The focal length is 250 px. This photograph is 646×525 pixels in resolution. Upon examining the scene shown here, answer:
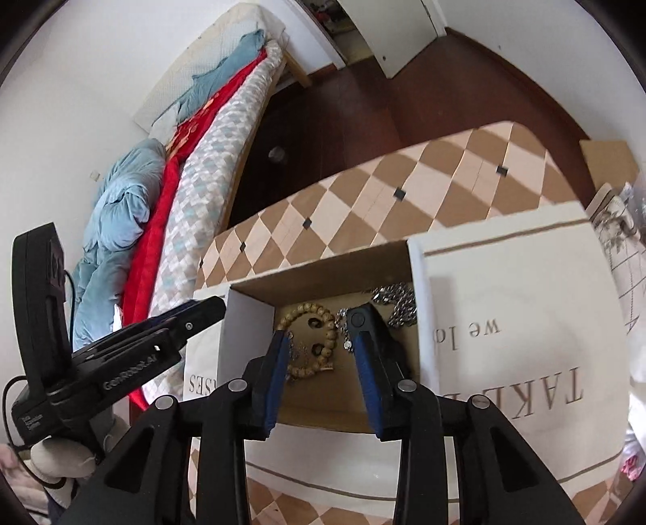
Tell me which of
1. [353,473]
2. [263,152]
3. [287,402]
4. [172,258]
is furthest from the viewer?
[263,152]

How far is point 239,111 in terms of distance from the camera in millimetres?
741

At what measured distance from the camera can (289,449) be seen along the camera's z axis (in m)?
0.212

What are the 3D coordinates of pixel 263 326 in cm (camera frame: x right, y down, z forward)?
(-6.3, 5.7, 26.5)

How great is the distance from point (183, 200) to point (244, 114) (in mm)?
436

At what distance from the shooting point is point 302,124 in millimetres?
1319

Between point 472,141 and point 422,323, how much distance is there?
23.4cm

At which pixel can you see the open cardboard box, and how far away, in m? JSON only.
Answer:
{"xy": [323, 278], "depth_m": 0.212}

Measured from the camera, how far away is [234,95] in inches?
31.99

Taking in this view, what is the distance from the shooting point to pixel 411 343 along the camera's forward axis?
0.637 feet

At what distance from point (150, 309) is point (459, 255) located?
56.2 centimetres

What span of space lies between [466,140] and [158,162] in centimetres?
98.5

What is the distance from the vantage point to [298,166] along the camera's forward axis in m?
1.149

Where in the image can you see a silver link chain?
[398, 303]

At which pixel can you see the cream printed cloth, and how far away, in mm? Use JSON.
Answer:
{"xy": [525, 363], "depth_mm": 135}

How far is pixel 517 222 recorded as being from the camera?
171 mm

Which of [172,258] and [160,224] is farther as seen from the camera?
[160,224]

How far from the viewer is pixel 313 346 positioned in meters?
0.239

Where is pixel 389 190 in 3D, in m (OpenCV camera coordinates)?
(0.077, -0.094, 0.259)

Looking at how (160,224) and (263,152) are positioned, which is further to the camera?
(263,152)
